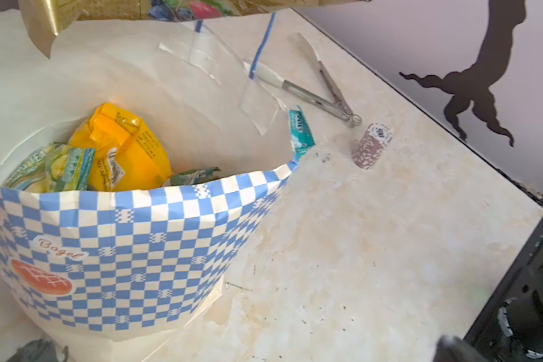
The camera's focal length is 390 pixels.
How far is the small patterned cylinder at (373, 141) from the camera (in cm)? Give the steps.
Actual size: about 7.7 cm
Edge pixels: (357, 165), (384, 125)
Size in the image = sqrt((384 - 357)^2 + (165 - 125)^2) = 48 px
Depth = focal length * actual size / size in the image = 390 * 7.7 / 48 = 62.6 cm
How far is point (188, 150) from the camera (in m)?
0.49
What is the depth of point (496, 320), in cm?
52.5
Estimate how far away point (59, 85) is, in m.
0.45
